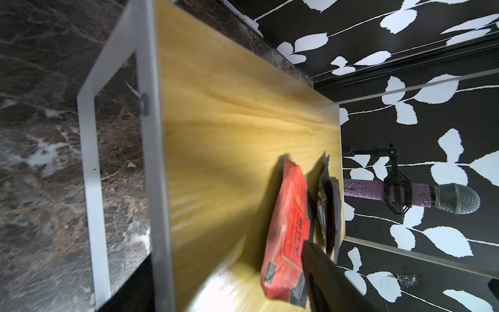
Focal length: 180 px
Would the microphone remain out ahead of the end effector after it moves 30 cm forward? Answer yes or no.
No.
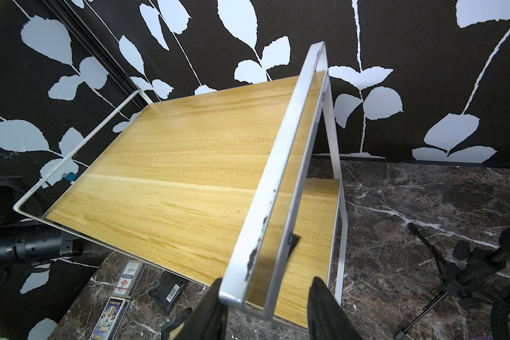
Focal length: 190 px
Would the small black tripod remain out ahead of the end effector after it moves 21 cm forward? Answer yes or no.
No.
